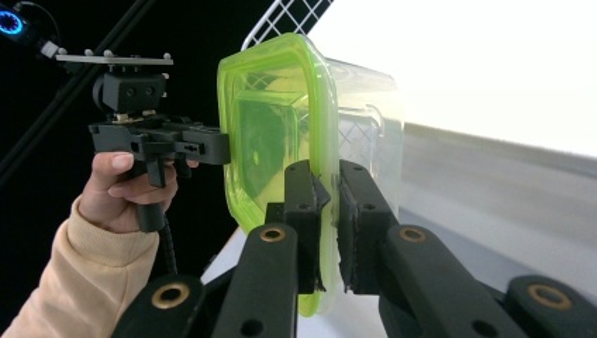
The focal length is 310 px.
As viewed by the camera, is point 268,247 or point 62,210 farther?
point 62,210

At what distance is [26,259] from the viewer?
102.0 centimetres

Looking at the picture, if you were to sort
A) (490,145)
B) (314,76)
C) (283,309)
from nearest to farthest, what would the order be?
(283,309), (314,76), (490,145)

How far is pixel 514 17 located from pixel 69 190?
4.083 ft

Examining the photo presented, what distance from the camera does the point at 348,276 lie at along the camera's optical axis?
81 millimetres

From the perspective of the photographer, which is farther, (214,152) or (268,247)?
(214,152)

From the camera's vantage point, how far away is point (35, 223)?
1.00 metres

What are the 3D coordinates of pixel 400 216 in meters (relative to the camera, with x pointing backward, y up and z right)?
(-0.376, -0.058, 0.126)

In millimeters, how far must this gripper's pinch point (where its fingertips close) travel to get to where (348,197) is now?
27

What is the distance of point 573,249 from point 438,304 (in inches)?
11.12

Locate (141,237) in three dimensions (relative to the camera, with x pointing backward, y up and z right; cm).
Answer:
(-34.6, -7.8, -17.8)

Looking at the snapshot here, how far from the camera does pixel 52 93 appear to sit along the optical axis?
2.997 feet

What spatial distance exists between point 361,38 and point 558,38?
0.36 meters

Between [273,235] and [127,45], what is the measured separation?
113.3 cm

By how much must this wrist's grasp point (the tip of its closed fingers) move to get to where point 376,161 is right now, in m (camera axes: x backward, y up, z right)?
(-0.054, 0.011, 0.034)

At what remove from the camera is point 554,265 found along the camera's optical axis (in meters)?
0.25

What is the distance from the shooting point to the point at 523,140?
317 millimetres

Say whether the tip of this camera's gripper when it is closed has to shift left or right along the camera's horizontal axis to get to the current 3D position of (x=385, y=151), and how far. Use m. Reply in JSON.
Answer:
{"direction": "right", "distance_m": 0.039}

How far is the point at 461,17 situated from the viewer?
18.95 inches

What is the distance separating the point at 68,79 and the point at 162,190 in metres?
0.89

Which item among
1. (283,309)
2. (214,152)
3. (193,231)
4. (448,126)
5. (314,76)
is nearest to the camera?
(283,309)

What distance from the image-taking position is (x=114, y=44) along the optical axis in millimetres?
954

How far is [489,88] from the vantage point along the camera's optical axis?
38.0cm

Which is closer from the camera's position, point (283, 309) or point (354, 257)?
point (283, 309)

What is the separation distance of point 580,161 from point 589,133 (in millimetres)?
31

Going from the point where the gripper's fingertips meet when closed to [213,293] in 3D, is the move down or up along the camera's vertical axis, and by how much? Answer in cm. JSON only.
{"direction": "down", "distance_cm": 1.8}

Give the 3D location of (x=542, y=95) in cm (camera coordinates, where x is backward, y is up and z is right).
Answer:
(-33.0, 8.0, 26.6)
